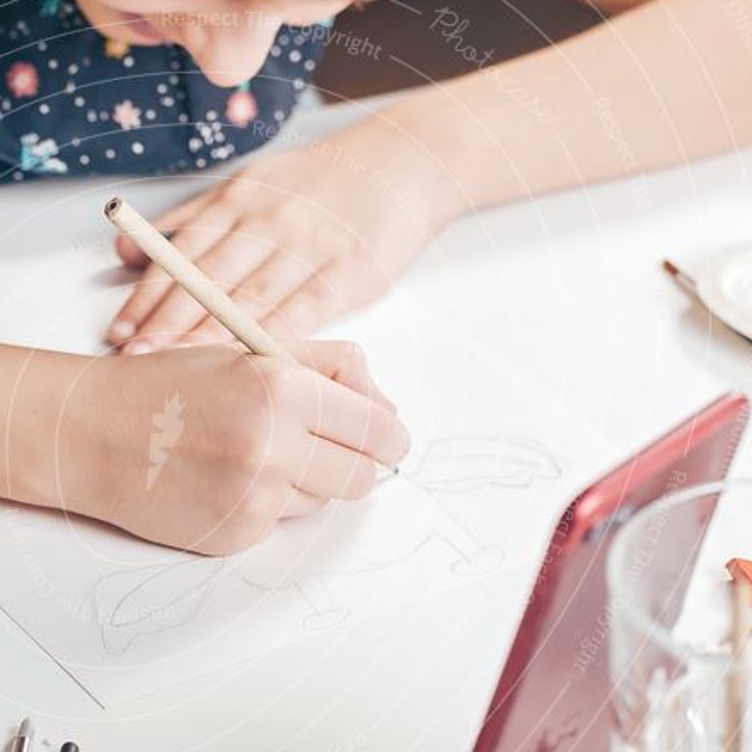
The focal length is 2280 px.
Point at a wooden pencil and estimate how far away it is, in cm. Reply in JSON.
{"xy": [195, 280], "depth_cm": 78.1}
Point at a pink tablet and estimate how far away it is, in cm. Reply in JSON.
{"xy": [566, 672], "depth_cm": 63.9}
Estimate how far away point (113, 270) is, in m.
0.930
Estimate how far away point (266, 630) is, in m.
0.757
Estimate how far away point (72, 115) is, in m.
1.004
